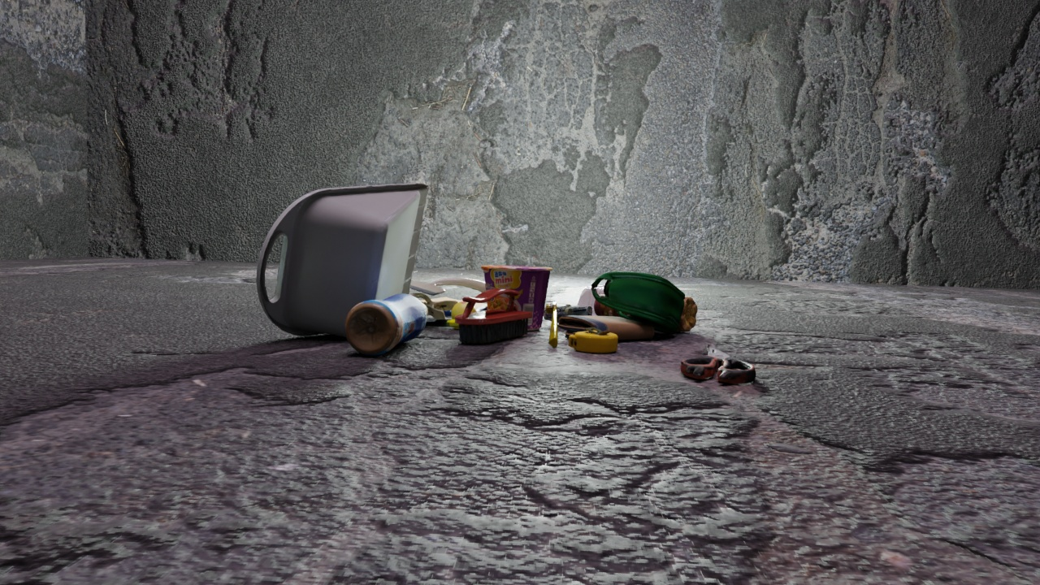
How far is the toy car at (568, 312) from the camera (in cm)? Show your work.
Edge pixels: (544, 312), (592, 312)
Real span parallel to the image plane ~ 8.1 cm
Apparent span = 592 - 544 = 48 px
Focal length ~ 750 px
Distance from the camera = focal length * real span / apparent span = 750 * 8.1 / 48 = 126.6 cm
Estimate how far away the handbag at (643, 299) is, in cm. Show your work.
Edge pixels: (591, 284), (681, 320)
Real span parallel to the image plane ~ 14.8 cm
Apparent span = sqrt((681 - 591)**2 + (320 - 284)**2) = 97 px
Distance from the camera = focal length * real span / apparent span = 750 * 14.8 / 97 = 114.4 cm
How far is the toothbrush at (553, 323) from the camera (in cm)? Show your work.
Edge pixels: (552, 303), (553, 347)
Real span parallel to the image plane ~ 6.3 cm
Apparent span = sqrt((553 - 552)**2 + (347 - 303)**2) = 44 px
Distance from the camera = focal length * real span / apparent span = 750 * 6.3 / 44 = 107.4 cm
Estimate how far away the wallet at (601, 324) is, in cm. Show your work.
Edge pixels: (558, 318), (654, 335)
Real span parallel to the image plane ~ 14.2 cm
Apparent span = sqrt((654 - 558)**2 + (335 - 318)**2) = 97 px
Distance from the camera = focal length * real span / apparent span = 750 * 14.2 / 97 = 109.8 cm
